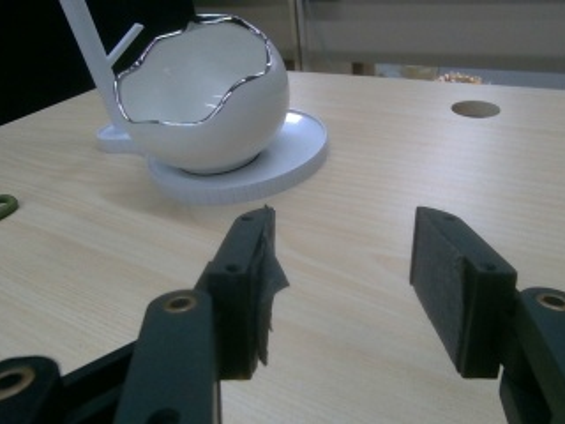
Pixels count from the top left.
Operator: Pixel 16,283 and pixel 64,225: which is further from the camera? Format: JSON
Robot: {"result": "pixel 64,225"}
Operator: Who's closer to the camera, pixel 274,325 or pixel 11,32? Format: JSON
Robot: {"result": "pixel 274,325"}
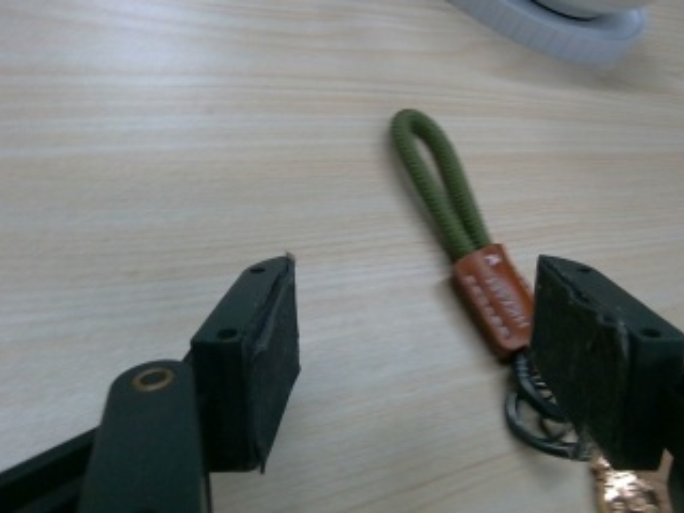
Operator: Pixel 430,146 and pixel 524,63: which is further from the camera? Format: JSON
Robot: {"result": "pixel 524,63"}
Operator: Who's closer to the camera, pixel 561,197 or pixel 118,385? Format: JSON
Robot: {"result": "pixel 118,385"}
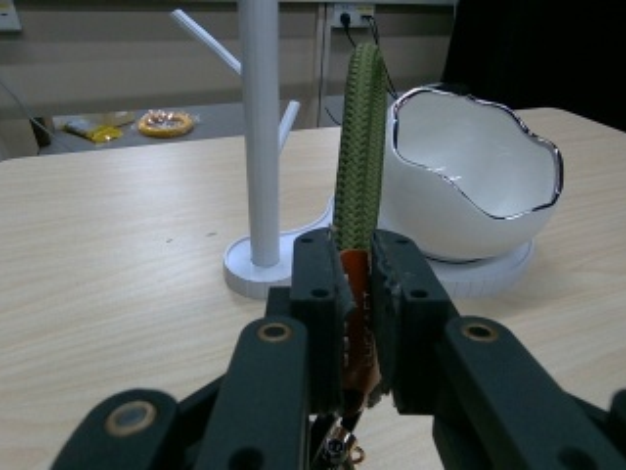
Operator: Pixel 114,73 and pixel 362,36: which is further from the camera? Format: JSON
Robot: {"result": "pixel 362,36"}
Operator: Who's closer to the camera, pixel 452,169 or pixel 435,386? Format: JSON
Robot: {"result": "pixel 435,386"}
